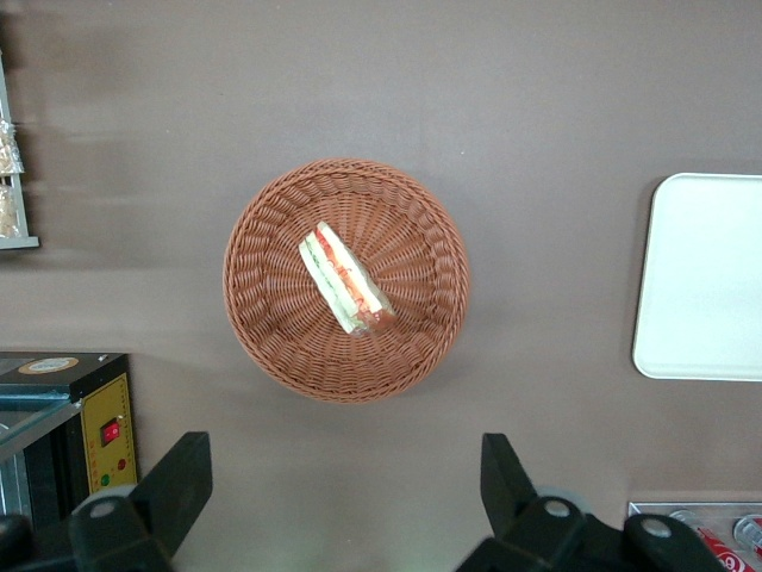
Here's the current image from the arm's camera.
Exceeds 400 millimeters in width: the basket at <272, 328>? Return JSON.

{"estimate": false}

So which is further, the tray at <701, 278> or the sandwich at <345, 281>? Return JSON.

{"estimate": "tray"}

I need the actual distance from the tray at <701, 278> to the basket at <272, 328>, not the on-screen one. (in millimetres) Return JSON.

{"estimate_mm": 556}

